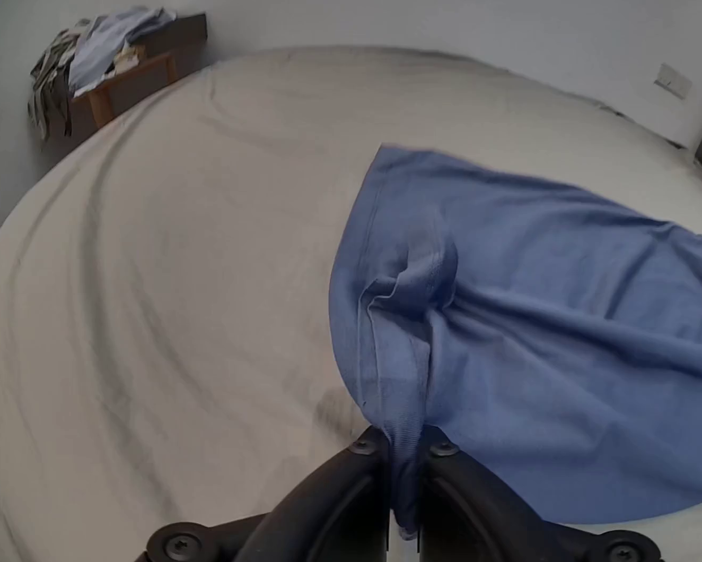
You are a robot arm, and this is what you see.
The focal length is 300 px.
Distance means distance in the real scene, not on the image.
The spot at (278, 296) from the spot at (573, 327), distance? Approx. 19.8 centimeters.
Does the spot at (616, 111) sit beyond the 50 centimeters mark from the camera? Yes.
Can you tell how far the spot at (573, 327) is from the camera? Approx. 15.9 centimeters.
